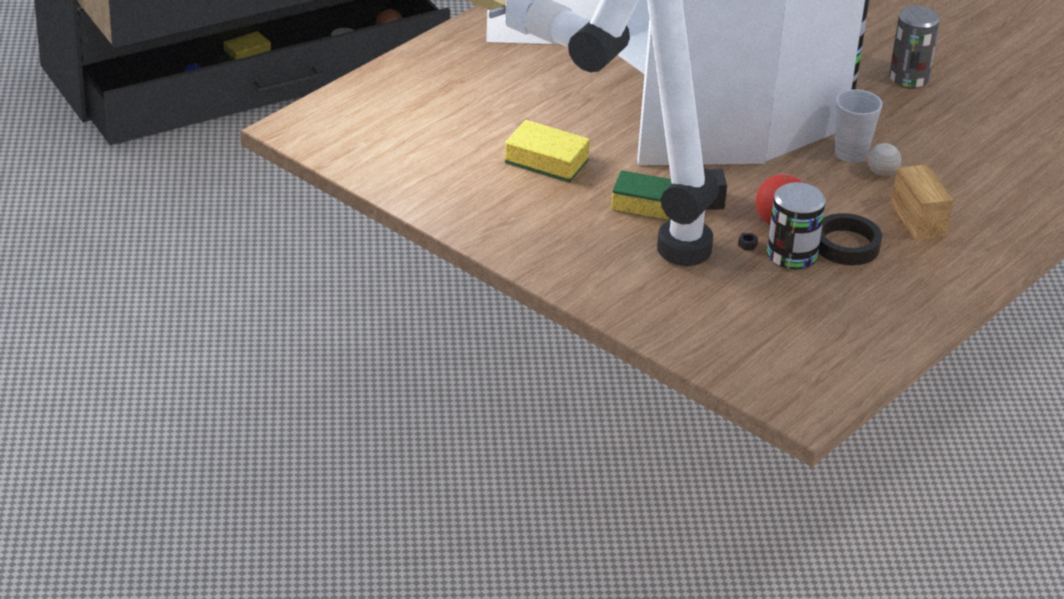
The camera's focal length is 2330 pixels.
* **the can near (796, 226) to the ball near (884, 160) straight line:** 30 cm
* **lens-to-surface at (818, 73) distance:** 359 cm
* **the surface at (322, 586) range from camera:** 416 cm
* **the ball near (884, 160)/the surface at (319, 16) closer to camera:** The ball near (884, 160)
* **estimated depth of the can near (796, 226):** 335 cm
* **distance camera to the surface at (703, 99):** 353 cm
